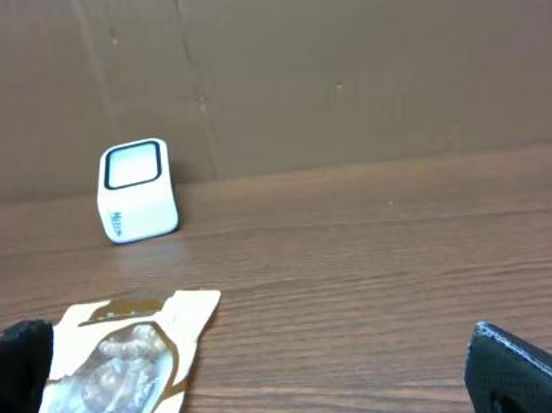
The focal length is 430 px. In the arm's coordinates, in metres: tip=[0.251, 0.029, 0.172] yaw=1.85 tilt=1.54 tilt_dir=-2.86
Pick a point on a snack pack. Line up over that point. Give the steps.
Snack pack: at (124, 344)
Going straight down, the gripper lands: below the image
Offset right in the image ≈ -0.133 m
Offset up in the image ≈ 0.175 m
Image right, in the arm's axes = (cos(yaw), sin(yaw)) = (cos(1.85), sin(1.85)) = (-0.276, 0.961)
Image up, in the arm's axes = (-sin(yaw), cos(yaw)) = (-0.961, -0.276)
Move = offset right × image right + offset up × image up = -0.133 × (-0.276, 0.961) + 0.175 × (-0.961, -0.276) = (-0.131, -0.176) m
Target = tip + move = (0.251, 0.029) + (-0.131, -0.176) = (0.120, -0.147) m
Distance to move = √((-0.131)² + (-0.176)²) = 0.219 m
Lined up before moving (within 0.02 m)? 0.219 ≥ 0.02, so no
